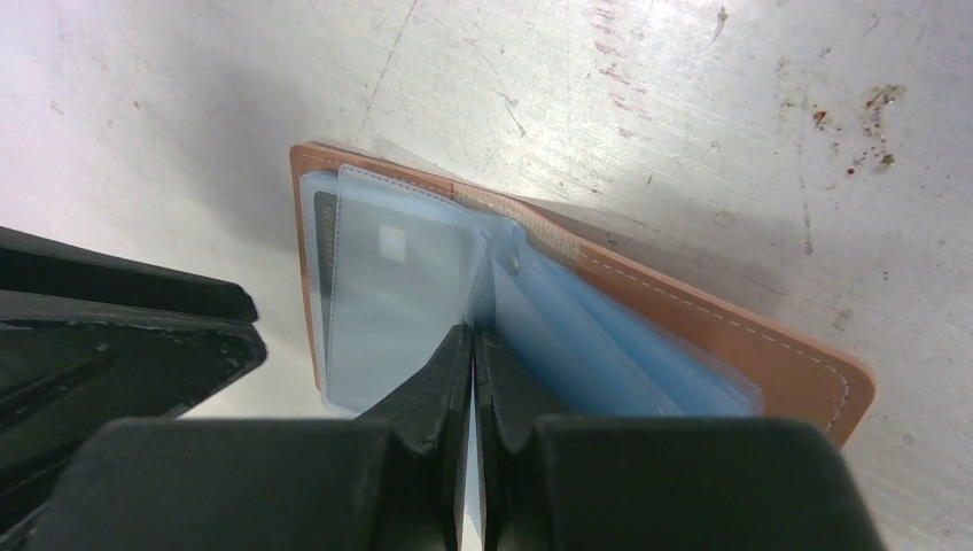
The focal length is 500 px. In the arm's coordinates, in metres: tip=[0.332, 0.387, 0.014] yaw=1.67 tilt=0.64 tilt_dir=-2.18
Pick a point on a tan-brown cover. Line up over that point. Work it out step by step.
Tan-brown cover: pixel (816, 381)
Spot straight below the gripper: (481, 327)
Gap right in the image ≈ 0.083 m
Gap up in the image ≈ 0.019 m, ignoring height (the point only appears below the landing spot because of the viewpoint)
Image right, in the arm's axes = (cos(yaw), sin(yaw)) = (cos(1.67), sin(1.67)) = (-0.099, 0.995)
Image up, in the arm's axes = (-sin(yaw), cos(yaw)) = (-0.995, -0.099)
Move = gap right × image right + gap up × image up = 0.083 × (-0.099, 0.995) + 0.019 × (-0.995, -0.099) = (-0.027, 0.081) m
New position = tip + move = (0.332, 0.387) + (-0.027, 0.081) = (0.305, 0.468) m
Length of the move = √((-0.027)² + 0.081²) = 0.085 m
Lined up before moving (within 0.02 m)? 0.085 ≥ 0.02, so no
